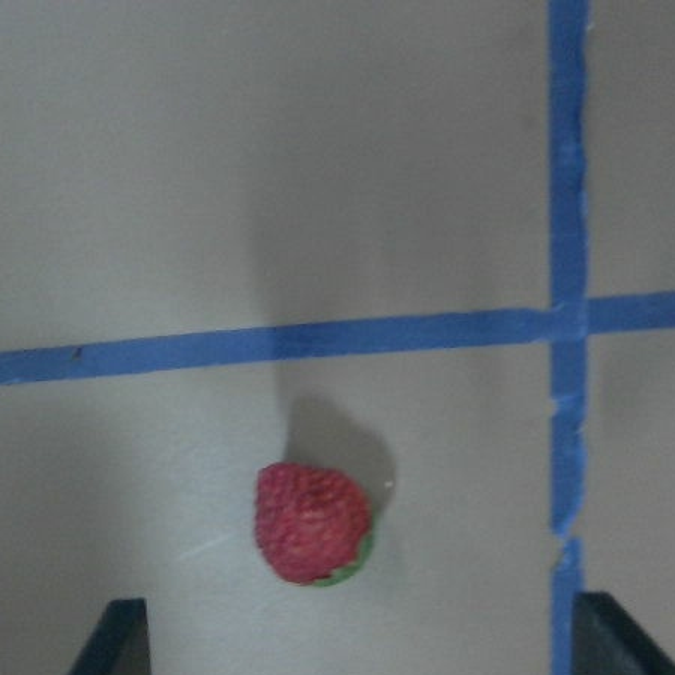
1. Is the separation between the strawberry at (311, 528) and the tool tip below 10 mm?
No
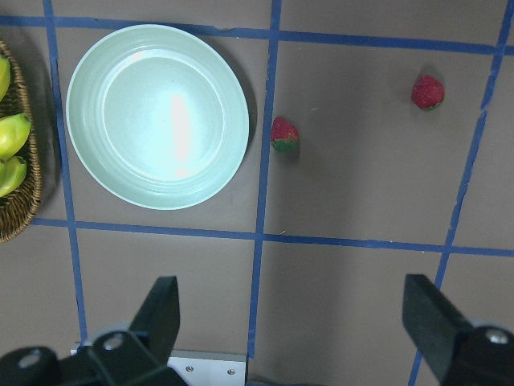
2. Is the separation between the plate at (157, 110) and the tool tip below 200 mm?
No
